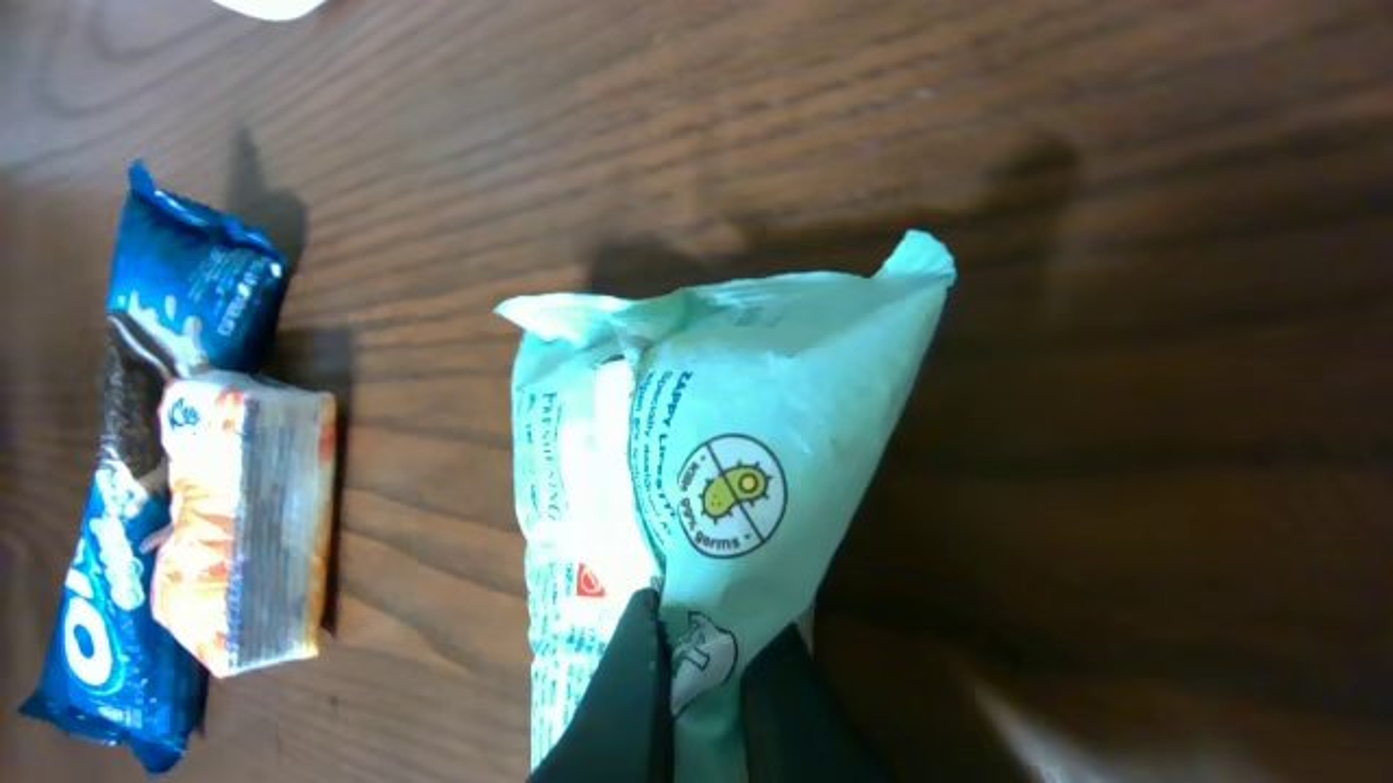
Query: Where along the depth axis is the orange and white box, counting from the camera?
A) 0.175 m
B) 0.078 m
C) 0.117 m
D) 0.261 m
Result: A
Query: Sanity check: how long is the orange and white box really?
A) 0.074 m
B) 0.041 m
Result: A
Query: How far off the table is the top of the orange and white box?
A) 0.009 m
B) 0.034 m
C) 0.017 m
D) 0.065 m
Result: B
